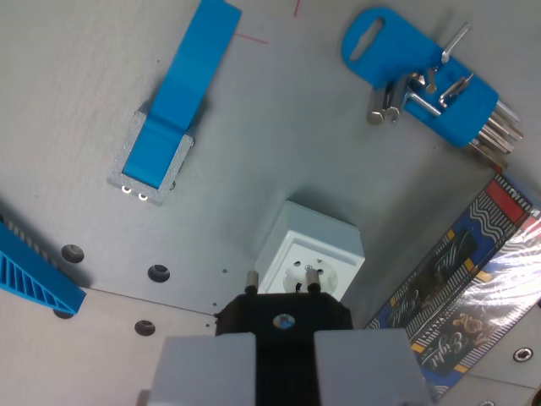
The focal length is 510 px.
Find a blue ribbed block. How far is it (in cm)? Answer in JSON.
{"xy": [34, 275], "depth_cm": 38.7}
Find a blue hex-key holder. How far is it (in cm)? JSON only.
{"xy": [423, 80], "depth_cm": 33.7}
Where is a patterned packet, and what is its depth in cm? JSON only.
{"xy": [472, 271], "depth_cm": 35.7}
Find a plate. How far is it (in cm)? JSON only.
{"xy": [173, 106], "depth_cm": 32.5}
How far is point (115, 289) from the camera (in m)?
0.429
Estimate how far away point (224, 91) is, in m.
0.352
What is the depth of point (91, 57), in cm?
34.1
